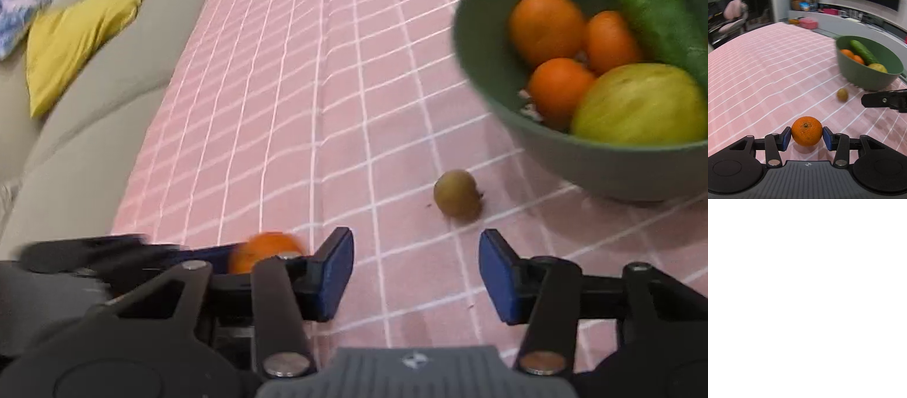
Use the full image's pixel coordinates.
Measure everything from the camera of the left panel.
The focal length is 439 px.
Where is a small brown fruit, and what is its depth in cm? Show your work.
Pixel: (456, 196)
Edge pixels: (445, 172), (470, 222)
Size in the image = sqrt((470 - 445)^2 + (222 - 172)^2) = 56 px
True size: about 3.2 cm
Depth = focal length * true size / size in the image = 439 * 3.2 / 56 = 25.1 cm
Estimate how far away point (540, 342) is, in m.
0.063
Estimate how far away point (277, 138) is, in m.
0.364
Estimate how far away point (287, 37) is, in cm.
49.1
